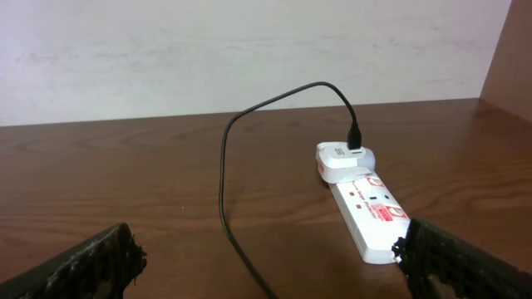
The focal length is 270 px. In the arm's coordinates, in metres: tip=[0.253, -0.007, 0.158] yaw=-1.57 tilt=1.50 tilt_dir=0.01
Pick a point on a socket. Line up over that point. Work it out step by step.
Socket: pixel (371, 211)
Where the gripper would land: below the image
Offset right in the image: about 0.112 m
Offset up in the image: about 0.168 m
Image right, in the arm's axes = (cos(yaw), sin(yaw)) = (cos(-1.57), sin(-1.57)) = (0.001, -1.000)
Image up, in the arm's axes = (-sin(yaw), cos(yaw)) = (1.000, 0.001)
Move = offset right * image right + offset up * image up = 0.112 * (0.001, -1.000) + 0.168 * (1.000, 0.001) = (0.168, -0.112) m
New position = tip + move = (0.253, -0.007) + (0.168, -0.112) = (0.421, -0.119) m
Distance to move = sqrt(0.168^2 + (-0.112)^2) = 0.202 m
Lined up before the move (within 0.02 m)? 0.202 >= 0.02, so no
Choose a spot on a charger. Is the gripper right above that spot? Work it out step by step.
Charger: pixel (339, 164)
Where the gripper would land: below the image
Offset right in the image: about 0.087 m
Offset up in the image: about 0.225 m
Image right, in the arm's axes = (cos(yaw), sin(yaw)) = (cos(-1.57), sin(-1.57)) = (0.001, -1.000)
Image up, in the arm's axes = (-sin(yaw), cos(yaw)) = (1.000, 0.001)
Move = offset right * image right + offset up * image up = 0.087 * (0.001, -1.000) + 0.225 * (1.000, 0.001) = (0.225, -0.087) m
New position = tip + move = (0.253, -0.007) + (0.225, -0.087) = (0.478, -0.094) m
Distance to move = sqrt(0.225^2 + (-0.087)^2) = 0.241 m
Lined up (within 0.02 m)? 0.241 >= 0.02, so no
